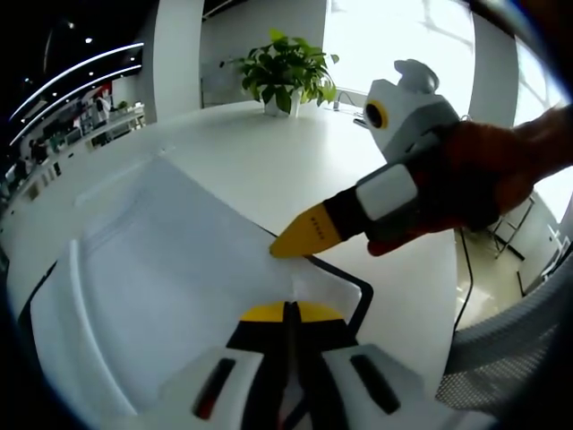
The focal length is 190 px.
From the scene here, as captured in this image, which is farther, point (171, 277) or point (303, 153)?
point (303, 153)

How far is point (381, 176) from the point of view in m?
0.087

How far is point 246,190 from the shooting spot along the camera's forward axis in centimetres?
24.1

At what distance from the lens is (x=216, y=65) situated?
225.4 centimetres

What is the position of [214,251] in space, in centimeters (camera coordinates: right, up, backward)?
(-6.4, -3.1, -15.0)

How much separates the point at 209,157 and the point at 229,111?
580 mm

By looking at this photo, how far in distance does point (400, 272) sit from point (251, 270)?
0.448ft

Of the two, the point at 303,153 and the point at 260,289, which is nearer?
the point at 260,289

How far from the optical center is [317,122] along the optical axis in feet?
1.987

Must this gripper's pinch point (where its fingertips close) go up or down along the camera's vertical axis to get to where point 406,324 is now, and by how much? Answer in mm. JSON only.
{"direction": "down", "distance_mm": 30}

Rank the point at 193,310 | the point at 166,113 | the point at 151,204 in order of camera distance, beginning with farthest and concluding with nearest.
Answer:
the point at 166,113 → the point at 151,204 → the point at 193,310

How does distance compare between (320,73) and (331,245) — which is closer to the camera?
(331,245)

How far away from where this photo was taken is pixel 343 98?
6.016ft

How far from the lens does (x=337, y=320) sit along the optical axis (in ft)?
0.267

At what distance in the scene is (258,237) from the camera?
166mm

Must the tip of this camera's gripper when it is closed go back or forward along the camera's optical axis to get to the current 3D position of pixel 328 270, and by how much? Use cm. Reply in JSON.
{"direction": "forward", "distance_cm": 3.7}

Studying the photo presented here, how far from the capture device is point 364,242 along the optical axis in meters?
0.181

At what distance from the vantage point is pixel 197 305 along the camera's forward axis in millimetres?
110

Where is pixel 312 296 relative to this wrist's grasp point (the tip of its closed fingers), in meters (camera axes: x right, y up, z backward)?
(0.013, 0.001, -0.008)

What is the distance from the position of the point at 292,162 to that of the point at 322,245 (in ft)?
0.759

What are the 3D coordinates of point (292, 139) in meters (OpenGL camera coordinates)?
(0.006, 0.178, -0.421)

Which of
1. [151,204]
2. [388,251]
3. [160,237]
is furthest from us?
[151,204]

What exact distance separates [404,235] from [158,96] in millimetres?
2879

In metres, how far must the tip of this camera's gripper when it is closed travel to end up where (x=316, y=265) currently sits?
0.048

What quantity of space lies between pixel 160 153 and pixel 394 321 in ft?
1.645

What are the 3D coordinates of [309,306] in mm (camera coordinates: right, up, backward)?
(11, -52, -97)

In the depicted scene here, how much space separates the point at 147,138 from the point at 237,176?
508 mm
